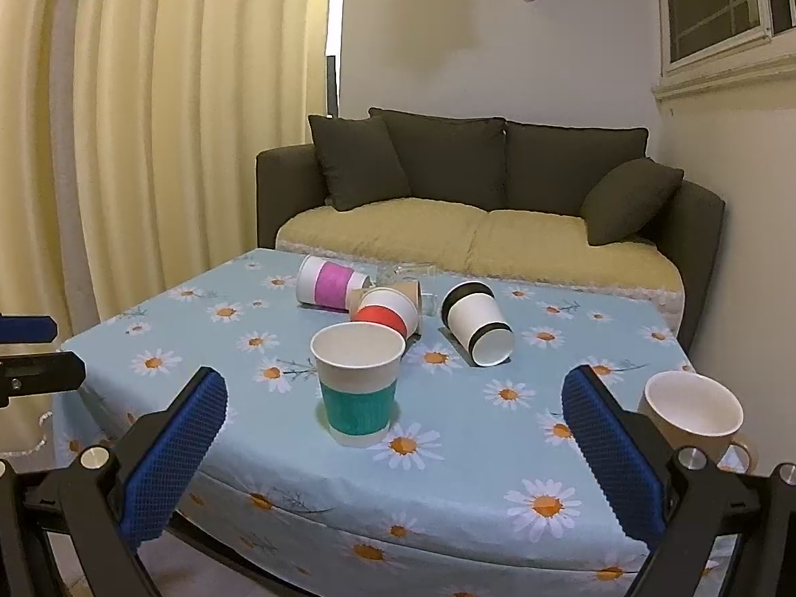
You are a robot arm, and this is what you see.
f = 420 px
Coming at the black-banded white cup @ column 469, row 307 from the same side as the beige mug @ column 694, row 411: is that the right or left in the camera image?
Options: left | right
right
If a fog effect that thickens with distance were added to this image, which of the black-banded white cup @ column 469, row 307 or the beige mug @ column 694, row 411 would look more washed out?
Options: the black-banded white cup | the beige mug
the black-banded white cup
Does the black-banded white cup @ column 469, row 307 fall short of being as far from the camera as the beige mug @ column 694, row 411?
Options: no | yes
no
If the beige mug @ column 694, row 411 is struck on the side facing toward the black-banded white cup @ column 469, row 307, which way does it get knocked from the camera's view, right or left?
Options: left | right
right
